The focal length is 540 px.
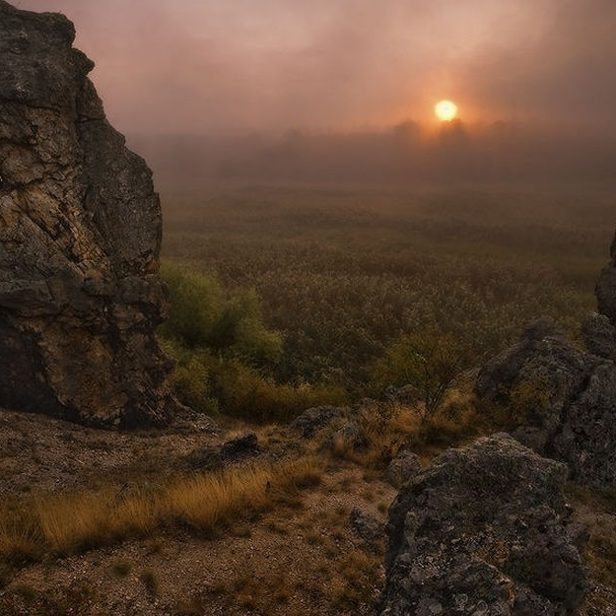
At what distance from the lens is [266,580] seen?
40.4ft

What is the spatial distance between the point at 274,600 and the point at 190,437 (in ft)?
48.3

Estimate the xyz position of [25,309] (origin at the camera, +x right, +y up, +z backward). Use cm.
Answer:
(-1099, -7, -2185)

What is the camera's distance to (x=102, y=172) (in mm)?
24687

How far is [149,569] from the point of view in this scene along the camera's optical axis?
471 inches

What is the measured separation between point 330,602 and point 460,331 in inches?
2044

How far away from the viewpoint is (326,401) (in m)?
34.5

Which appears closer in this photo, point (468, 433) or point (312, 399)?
point (468, 433)

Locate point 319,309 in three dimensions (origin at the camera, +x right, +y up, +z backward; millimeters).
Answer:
(1530, -239, -63667)

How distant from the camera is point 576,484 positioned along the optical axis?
21401 millimetres

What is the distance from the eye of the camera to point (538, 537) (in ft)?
32.9

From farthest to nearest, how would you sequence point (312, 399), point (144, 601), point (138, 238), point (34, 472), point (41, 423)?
point (312, 399), point (138, 238), point (41, 423), point (34, 472), point (144, 601)

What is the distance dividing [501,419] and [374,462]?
21.5 ft

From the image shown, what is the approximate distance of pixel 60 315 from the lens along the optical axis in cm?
2268

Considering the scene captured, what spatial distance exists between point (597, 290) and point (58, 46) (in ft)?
92.3

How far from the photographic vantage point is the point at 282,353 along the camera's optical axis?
146 feet

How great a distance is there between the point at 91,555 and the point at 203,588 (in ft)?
8.69

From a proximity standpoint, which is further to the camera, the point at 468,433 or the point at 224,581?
the point at 468,433

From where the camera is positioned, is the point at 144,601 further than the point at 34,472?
No

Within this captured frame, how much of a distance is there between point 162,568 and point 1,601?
3.06m

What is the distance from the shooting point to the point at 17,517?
1294 centimetres

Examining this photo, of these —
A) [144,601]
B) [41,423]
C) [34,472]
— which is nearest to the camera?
[144,601]

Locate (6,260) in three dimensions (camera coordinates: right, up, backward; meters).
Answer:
(-11.64, 1.84, -21.72)
